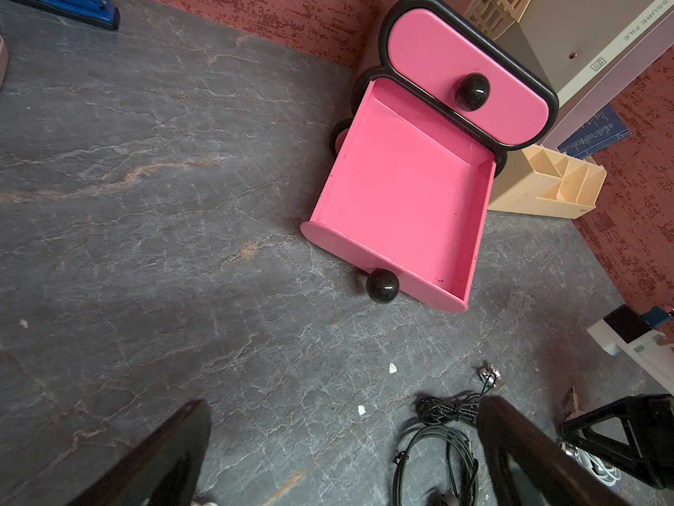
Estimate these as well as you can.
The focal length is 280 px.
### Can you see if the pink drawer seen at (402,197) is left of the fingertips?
no

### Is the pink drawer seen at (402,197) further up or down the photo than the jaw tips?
up

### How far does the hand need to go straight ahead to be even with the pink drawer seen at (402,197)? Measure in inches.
9.5 in

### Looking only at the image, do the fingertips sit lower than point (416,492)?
no

